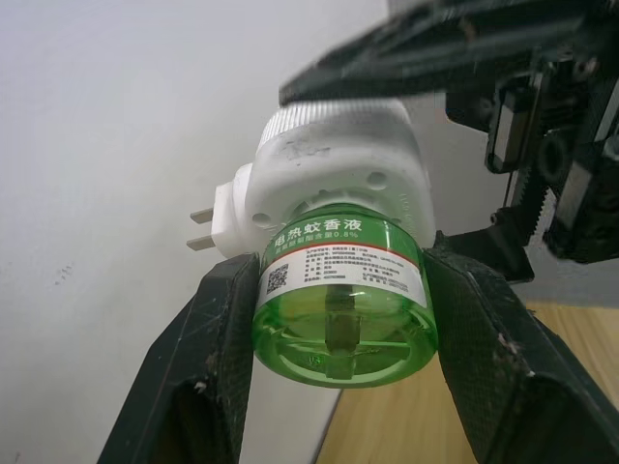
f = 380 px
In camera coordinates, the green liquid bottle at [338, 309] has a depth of 71 mm.
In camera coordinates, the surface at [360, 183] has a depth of 91 mm.
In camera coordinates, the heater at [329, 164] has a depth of 87 mm.
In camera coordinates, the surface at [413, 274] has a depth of 79 mm.
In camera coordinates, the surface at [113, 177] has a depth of 191 mm.
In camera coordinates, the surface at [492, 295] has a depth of 68 mm.
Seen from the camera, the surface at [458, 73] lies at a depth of 82 mm.
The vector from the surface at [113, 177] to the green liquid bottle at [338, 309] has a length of 163 mm.
